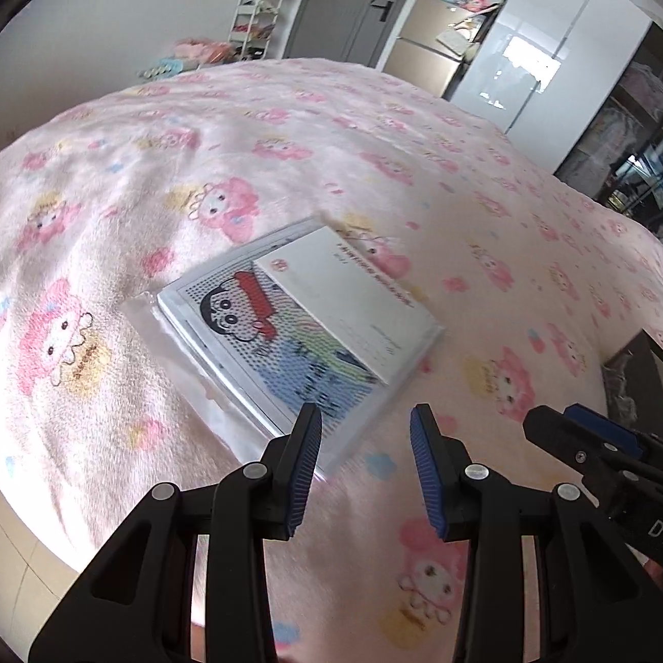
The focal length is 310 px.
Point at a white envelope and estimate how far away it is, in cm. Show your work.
Location: (350, 296)
Endpoints: (292, 241), (420, 361)
Apparent size = √((420 − 292)² + (361 − 241)²) = 175 px
Actual size ≈ 14.7 cm
Distance = focal length × actual size / apparent size = 310 × 14.7 / 175 = 26.0 cm
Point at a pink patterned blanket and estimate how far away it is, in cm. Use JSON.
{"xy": [110, 214], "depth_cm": 20.2}
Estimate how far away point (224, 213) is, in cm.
25.7
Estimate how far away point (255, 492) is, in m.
0.069
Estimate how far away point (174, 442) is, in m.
0.146
